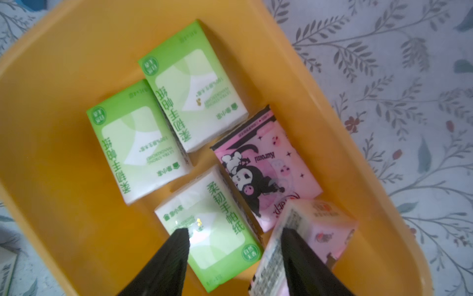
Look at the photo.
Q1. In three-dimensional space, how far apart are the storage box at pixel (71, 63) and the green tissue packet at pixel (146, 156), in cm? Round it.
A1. 7 cm

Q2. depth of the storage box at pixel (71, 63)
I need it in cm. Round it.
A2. 10 cm

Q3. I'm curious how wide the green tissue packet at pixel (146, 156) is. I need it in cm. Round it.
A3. 5 cm

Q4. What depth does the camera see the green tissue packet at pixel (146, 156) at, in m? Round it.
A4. 0.12 m

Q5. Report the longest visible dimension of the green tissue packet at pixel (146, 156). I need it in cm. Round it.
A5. 7 cm

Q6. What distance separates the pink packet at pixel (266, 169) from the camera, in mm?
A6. 118 mm

